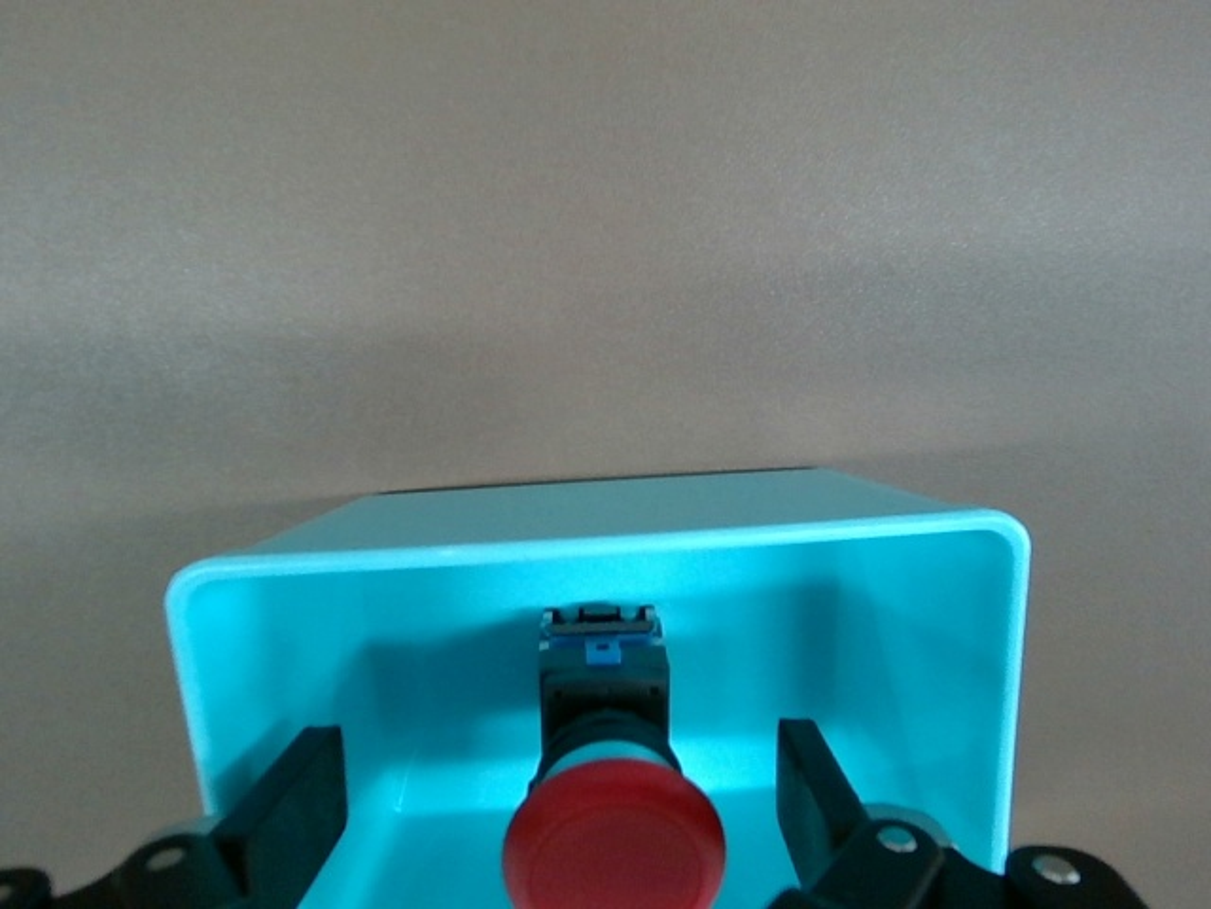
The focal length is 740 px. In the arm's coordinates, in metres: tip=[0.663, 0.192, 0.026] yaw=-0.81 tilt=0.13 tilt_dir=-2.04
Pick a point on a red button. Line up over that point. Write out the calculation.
Red button: at (615, 834)
Spot straight below the gripper: (565, 740)
Gap right in the image ~ 0.010 m
Gap up in the image ~ 0.010 m, ignoring height (the point only appears below the landing spot because of the viewpoint)
Image right, in the arm's axes = (cos(yaw), sin(yaw)) = (cos(-0.81), sin(-0.81)) = (0.689, -0.724)
Image up, in the arm's axes = (-sin(yaw), cos(yaw)) = (0.724, 0.689)
Move = gap right * image right + gap up * image up = 0.010 * (0.689, -0.724) + 0.010 * (0.724, 0.689) = (0.014, 0.000) m
Target = tip + move = (0.663, 0.192) + (0.014, 0.000) = (0.677, 0.192) m
Distance to move = sqrt(0.014**2 + 0.000**2) = 0.014 m
Lined up to begin with (within 0.02 m)? 0.014 < 0.02, so yes
